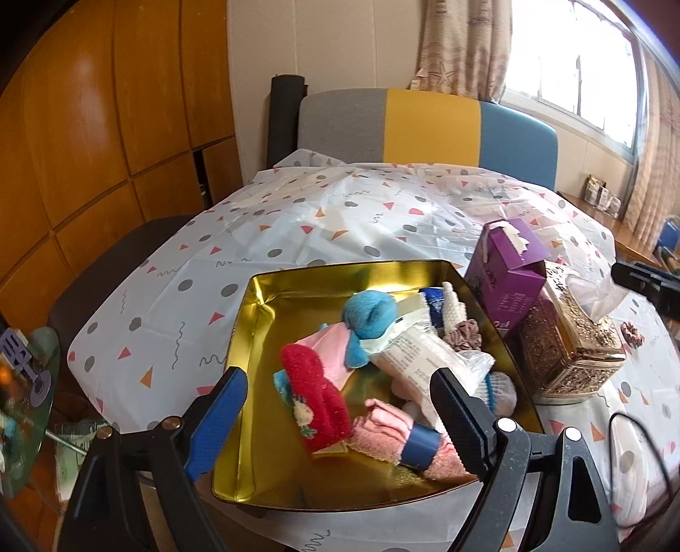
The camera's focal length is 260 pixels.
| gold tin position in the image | (264, 306) |
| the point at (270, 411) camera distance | 9.6 inches |
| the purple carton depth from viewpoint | 8.9 inches |
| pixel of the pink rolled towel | (383, 429) |
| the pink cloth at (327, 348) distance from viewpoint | 9.9 inches |
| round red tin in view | no |
